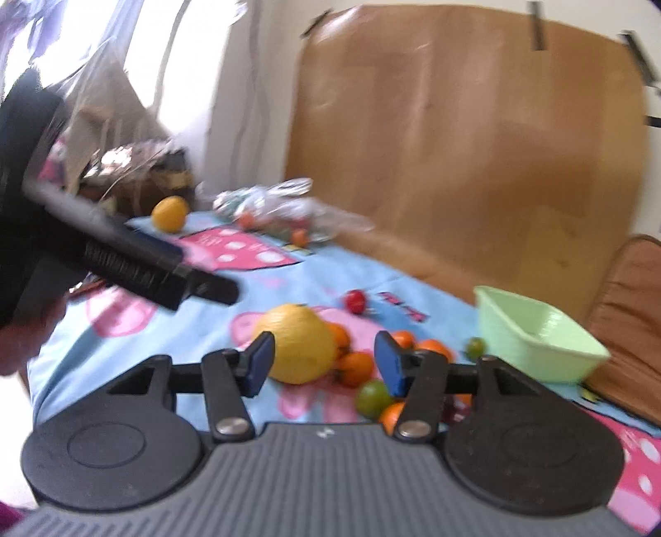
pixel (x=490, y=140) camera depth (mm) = 429
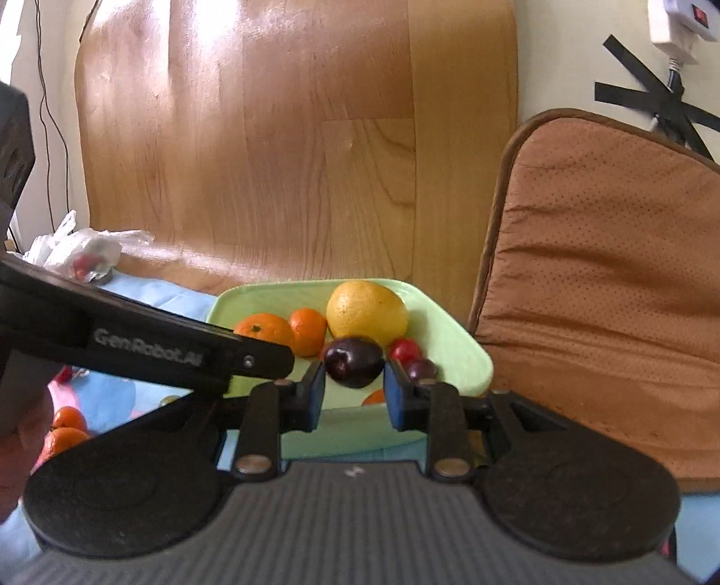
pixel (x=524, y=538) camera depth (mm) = 34
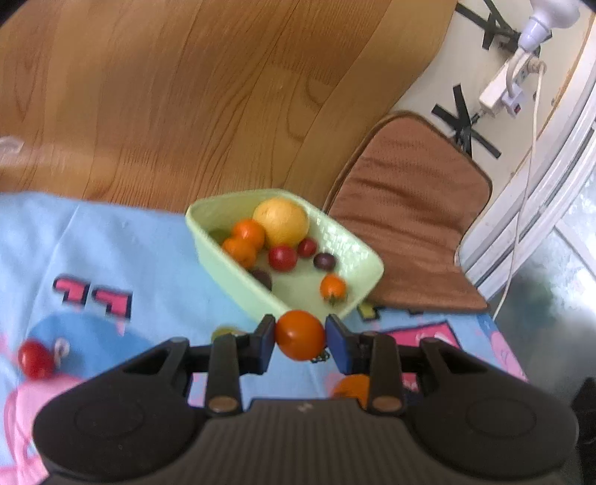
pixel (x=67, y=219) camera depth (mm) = 212
